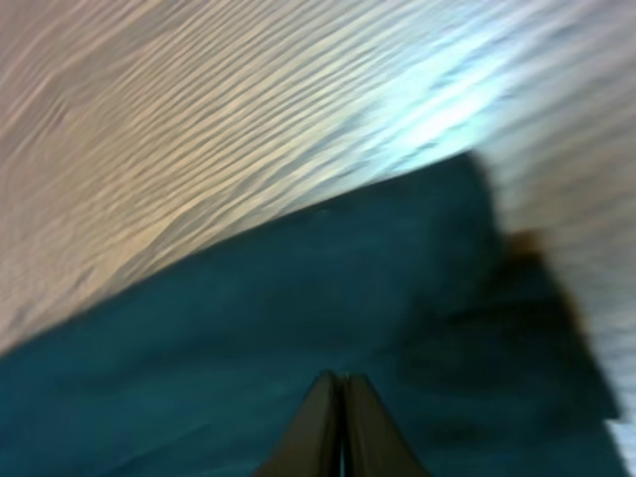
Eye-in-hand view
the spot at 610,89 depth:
149 mm.
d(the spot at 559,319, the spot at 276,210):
136 mm.
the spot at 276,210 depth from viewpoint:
212 mm.
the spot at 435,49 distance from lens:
169 mm.
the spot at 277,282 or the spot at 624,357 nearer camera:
The spot at 624,357.
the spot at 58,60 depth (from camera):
244 mm.
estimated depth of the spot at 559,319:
173 mm.
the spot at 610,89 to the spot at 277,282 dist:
163 mm.
